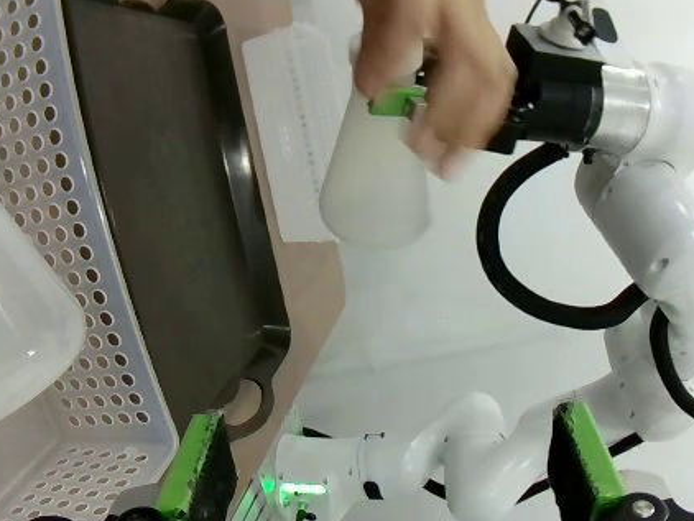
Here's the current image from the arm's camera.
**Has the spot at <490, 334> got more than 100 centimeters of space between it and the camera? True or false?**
True

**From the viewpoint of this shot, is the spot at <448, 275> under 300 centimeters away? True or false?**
True

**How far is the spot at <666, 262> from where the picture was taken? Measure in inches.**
About 16.5 inches

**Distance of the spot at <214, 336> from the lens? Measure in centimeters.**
About 53.3 centimeters

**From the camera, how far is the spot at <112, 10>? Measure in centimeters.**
About 42.5 centimeters

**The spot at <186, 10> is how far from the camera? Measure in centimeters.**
About 53.5 centimeters

